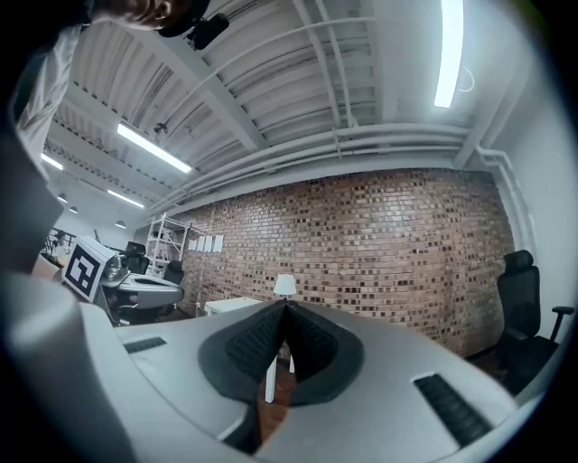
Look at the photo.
Question: Out of the white table at x=233, y=305 and the surface at x=299, y=223, which one is the farther away?
Answer: the surface at x=299, y=223

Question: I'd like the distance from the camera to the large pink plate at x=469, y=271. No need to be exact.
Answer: The camera can't see the large pink plate from here.

